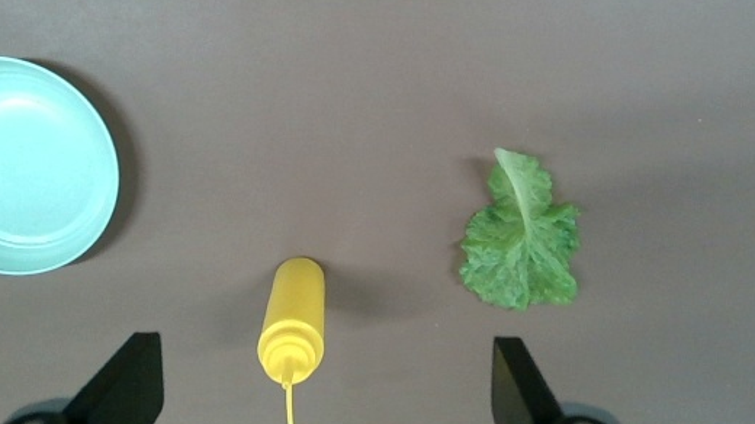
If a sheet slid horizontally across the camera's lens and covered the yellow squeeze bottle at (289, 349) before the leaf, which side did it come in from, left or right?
left
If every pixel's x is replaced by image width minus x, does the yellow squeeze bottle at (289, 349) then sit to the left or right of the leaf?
right
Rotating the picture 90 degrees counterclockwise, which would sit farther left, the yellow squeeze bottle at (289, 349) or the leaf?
the leaf
